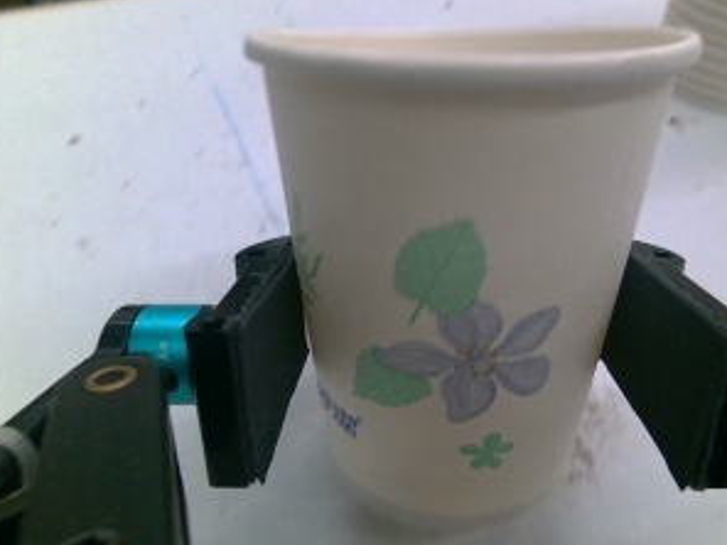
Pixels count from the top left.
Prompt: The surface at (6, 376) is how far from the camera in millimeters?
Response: 150 millimetres

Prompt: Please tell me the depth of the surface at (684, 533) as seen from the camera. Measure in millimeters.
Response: 110 millimetres

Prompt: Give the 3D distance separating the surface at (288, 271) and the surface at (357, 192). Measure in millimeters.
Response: 28 millimetres

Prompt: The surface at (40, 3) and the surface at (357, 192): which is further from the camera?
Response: the surface at (40, 3)

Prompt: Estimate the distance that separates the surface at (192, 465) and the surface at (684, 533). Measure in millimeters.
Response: 111 millimetres

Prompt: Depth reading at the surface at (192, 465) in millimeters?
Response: 127 millimetres

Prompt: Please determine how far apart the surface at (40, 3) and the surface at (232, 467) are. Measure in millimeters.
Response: 1513 millimetres

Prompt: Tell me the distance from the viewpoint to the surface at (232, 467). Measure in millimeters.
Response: 79 millimetres

